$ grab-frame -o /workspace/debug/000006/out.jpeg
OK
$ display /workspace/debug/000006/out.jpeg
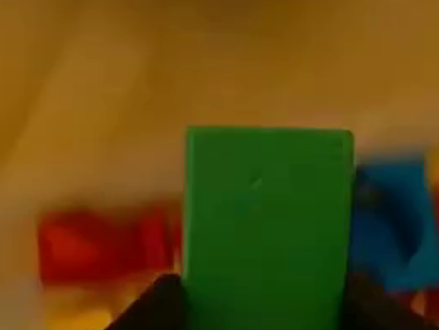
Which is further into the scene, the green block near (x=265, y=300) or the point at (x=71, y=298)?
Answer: the point at (x=71, y=298)
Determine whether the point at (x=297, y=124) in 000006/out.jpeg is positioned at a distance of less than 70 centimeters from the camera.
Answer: yes
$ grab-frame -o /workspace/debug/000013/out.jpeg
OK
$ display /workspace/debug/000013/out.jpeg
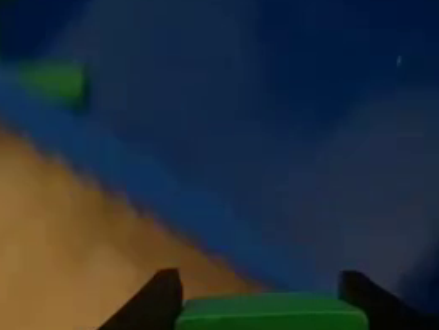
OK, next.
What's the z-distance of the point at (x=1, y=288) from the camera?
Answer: approximately 44.9 centimeters
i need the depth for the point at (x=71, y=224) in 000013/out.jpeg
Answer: approximately 46.6 centimeters
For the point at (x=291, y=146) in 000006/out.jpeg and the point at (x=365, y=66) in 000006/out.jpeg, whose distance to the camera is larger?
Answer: the point at (x=365, y=66) in 000006/out.jpeg
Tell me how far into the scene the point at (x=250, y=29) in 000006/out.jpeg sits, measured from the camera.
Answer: approximately 30.8 centimeters
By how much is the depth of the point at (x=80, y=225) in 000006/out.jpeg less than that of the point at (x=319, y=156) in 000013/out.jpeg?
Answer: 22.3 centimeters
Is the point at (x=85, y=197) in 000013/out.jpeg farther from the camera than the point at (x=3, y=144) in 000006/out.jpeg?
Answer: yes
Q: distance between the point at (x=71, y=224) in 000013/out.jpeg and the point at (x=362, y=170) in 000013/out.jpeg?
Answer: approximately 25.0 centimeters
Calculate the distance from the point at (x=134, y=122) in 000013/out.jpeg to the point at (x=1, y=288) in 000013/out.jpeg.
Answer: approximately 17.9 centimeters
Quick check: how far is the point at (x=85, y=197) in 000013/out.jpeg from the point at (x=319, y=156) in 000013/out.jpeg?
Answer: approximately 20.4 centimeters
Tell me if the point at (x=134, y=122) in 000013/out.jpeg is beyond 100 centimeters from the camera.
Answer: no
